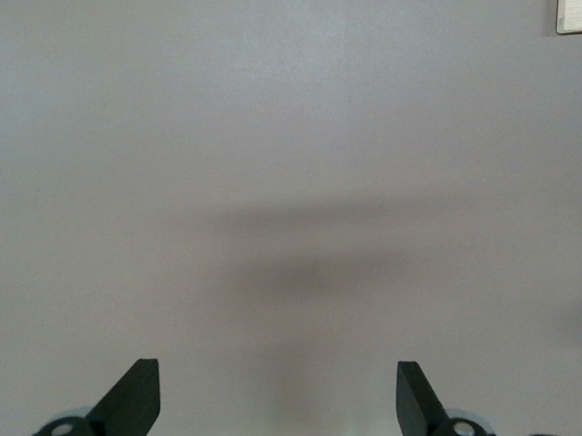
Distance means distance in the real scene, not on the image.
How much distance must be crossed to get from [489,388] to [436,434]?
601 millimetres

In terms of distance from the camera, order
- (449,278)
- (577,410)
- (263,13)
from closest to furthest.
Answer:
(263,13) < (449,278) < (577,410)

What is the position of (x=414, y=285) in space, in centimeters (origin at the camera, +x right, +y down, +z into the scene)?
(17.7, 9.7, 56.9)

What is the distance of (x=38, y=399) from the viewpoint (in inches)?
26.27

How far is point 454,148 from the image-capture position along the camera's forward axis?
51.7 centimetres

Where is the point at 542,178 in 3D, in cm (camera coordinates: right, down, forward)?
(33.3, -5.2, 51.8)

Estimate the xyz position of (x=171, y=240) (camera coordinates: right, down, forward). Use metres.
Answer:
(-0.170, 0.033, 0.579)

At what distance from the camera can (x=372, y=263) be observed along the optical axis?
0.56 metres

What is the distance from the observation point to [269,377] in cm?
62.4

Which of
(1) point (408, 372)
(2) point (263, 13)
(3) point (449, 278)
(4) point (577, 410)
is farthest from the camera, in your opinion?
(4) point (577, 410)

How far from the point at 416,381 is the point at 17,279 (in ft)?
2.17

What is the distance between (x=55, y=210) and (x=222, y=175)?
248mm

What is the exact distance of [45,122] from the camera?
54.9 centimetres

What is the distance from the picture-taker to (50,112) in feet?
1.79

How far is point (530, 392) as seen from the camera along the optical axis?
599 mm

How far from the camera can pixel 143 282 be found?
0.60 meters

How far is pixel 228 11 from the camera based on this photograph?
0.50m

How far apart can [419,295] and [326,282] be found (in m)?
0.13

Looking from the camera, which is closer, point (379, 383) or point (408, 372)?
point (408, 372)

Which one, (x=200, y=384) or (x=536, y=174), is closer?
(x=536, y=174)

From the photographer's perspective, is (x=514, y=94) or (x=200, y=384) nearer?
(x=514, y=94)

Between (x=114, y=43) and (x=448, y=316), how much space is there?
1.922 feet

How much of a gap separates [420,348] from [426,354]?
14mm
